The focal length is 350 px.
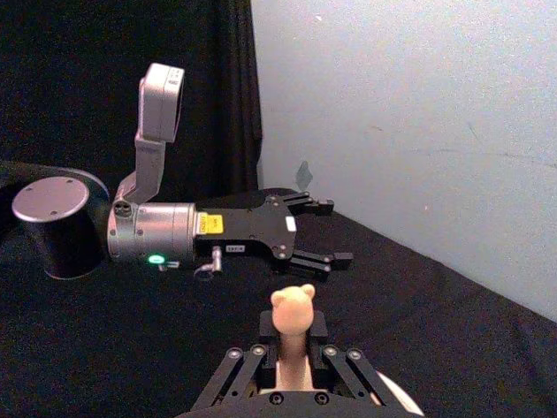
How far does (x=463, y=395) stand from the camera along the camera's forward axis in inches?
12.36

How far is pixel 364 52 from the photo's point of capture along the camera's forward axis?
0.588 metres

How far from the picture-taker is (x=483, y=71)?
431mm

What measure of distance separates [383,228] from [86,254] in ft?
1.593

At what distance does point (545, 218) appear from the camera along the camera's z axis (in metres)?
0.403

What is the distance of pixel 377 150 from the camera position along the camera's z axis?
0.607 meters

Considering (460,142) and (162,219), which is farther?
(460,142)

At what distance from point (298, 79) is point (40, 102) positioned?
556mm

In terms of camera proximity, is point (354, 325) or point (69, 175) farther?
point (354, 325)

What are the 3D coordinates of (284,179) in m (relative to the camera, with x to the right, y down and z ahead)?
(0.015, -0.076, 0.906)

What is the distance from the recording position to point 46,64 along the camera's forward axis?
0.719 meters

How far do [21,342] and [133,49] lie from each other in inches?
26.11

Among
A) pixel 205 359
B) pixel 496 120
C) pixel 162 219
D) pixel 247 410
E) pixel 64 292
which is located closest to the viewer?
pixel 247 410

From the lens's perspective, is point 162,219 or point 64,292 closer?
point 162,219

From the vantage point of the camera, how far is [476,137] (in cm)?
45.4

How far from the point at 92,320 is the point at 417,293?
0.407m

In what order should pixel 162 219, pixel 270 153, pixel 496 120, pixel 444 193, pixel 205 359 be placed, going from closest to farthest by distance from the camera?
pixel 162 219, pixel 205 359, pixel 496 120, pixel 444 193, pixel 270 153

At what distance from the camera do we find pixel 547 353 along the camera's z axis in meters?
0.359

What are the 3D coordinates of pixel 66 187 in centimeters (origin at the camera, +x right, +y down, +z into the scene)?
(-18.6, -1.9, 30.3)

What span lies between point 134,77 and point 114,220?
62.7 centimetres

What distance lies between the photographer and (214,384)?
4.46 inches

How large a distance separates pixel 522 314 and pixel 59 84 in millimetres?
920

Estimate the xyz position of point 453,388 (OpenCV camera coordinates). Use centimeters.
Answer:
(16.2, 16.7, 32.1)
